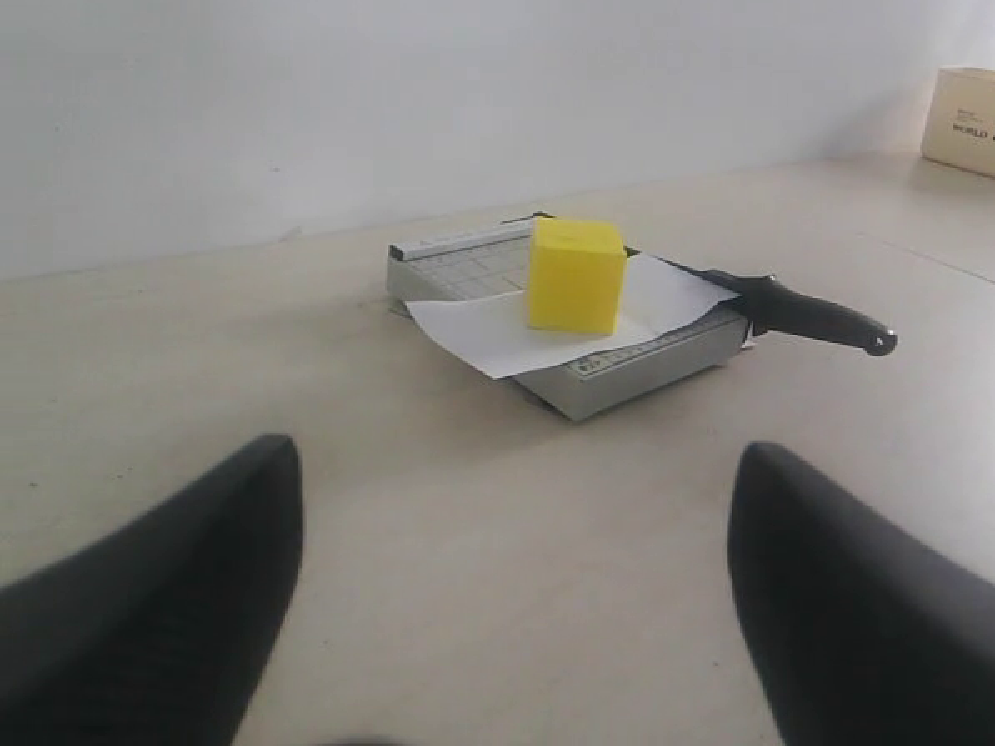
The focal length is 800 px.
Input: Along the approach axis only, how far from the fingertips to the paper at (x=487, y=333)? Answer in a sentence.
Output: The paper at (x=487, y=333) is 39.5 centimeters ahead.
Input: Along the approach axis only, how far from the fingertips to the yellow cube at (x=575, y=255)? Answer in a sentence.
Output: The yellow cube at (x=575, y=255) is 40.5 centimeters ahead.
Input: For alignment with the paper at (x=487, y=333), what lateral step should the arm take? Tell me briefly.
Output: From here, 1.7 centimeters left.
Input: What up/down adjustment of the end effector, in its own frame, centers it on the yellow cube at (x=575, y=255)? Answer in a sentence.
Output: It's 8.1 centimeters down in the gripper's frame.
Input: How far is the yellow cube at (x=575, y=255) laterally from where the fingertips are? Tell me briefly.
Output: About 4.2 centimeters right, I think.
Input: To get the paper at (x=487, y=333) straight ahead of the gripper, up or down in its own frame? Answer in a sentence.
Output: Shift down.
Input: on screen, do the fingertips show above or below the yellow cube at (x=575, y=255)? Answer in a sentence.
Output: In the image, the fingertips are below the yellow cube at (x=575, y=255).
